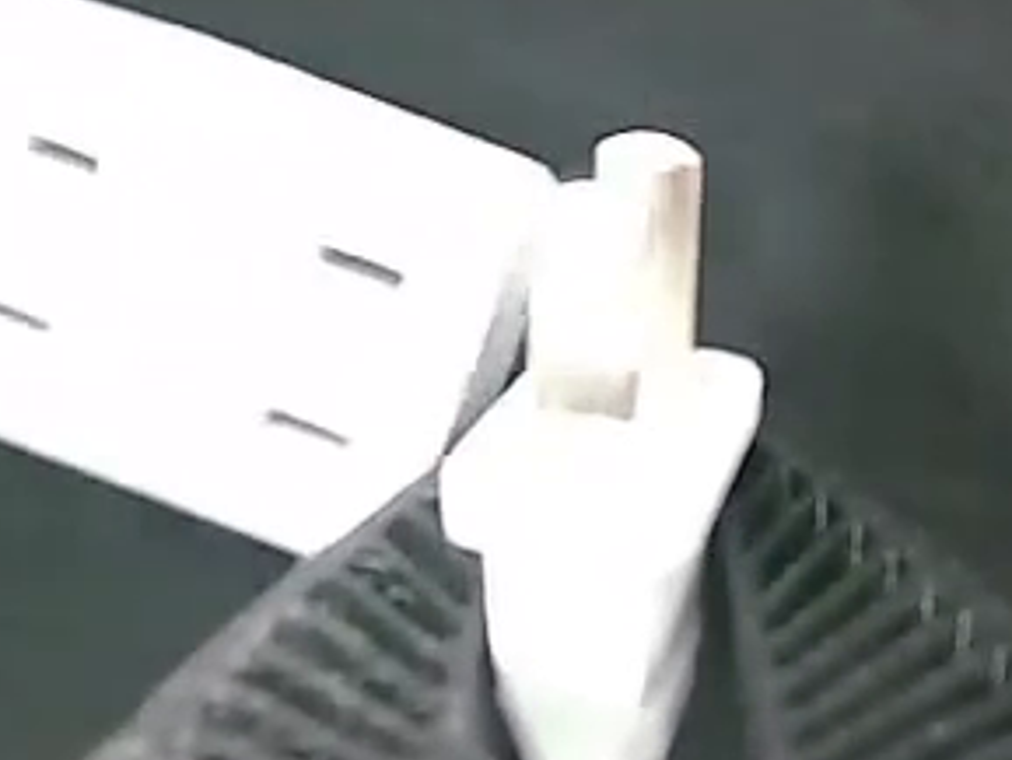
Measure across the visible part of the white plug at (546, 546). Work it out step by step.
Physical size ≈ 1.8 cm
Edge pixels: (448, 523), (697, 581)
Size in the image = √((697 − 448)² + (581 − 523)²) = 256 px
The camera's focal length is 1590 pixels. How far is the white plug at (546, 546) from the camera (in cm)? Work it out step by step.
Distance from the camera = focal length × physical size / size in the image = 1590 × 1.8 / 256 = 11.2 cm
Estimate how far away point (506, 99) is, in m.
0.128
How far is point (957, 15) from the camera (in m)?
0.128
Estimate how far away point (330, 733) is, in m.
0.091
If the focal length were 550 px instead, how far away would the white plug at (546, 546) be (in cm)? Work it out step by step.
Distance from the camera = focal length × physical size / size in the image = 550 × 1.8 / 256 = 3.9 cm
